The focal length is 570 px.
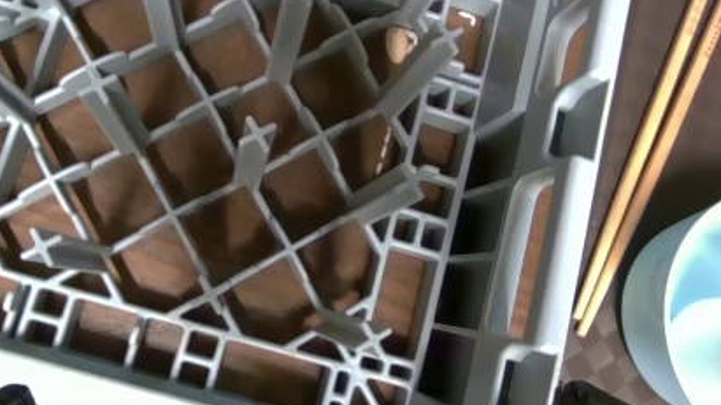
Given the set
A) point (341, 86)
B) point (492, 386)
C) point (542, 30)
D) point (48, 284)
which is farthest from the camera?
point (341, 86)

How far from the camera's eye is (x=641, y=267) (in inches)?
11.78

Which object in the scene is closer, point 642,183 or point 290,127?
point 290,127

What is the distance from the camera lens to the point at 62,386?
0.22 metres

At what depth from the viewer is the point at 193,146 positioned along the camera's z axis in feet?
0.87

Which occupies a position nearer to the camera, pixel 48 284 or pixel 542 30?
pixel 48 284

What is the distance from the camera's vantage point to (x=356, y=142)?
0.28m

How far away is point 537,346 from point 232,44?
0.19 metres

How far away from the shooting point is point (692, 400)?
0.26m

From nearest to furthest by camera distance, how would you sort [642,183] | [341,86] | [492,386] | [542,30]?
[492,386], [542,30], [341,86], [642,183]

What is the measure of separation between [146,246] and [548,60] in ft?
0.64

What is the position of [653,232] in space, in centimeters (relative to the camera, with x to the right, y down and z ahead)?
(15.0, 1.6, 31.4)

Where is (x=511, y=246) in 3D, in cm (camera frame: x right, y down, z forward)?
(5.7, 1.7, 22.6)

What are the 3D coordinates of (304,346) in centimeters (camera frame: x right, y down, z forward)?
(-2.7, 6.7, 26.3)

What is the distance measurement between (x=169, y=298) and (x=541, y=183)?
6.58 inches

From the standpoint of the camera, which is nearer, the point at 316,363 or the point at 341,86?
the point at 316,363

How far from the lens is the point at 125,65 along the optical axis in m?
0.26

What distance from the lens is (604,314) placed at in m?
0.30

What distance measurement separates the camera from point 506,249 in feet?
0.74

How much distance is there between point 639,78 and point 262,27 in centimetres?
20.2

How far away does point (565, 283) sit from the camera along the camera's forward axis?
0.616 ft

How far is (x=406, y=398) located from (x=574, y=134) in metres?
0.13

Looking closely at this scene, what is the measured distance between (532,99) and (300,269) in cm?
12.4
